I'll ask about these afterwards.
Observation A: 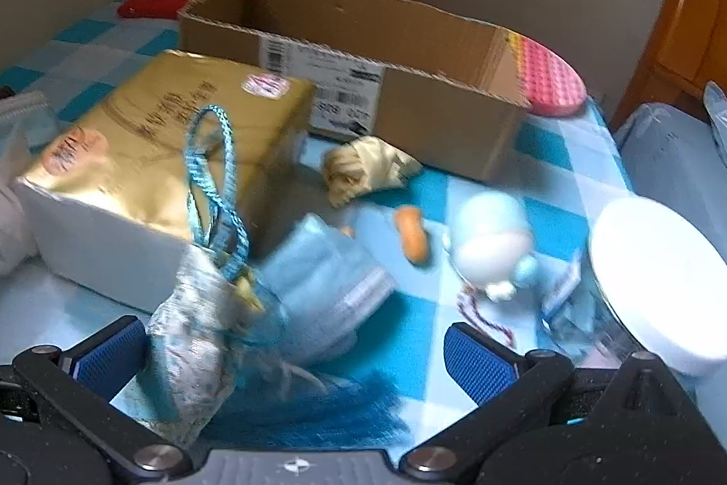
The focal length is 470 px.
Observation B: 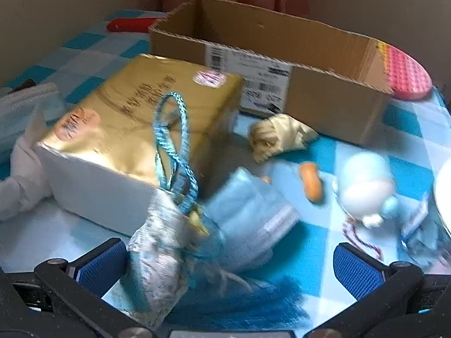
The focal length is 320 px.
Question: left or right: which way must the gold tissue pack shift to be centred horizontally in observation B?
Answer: Right.

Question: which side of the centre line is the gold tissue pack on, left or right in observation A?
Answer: Left.

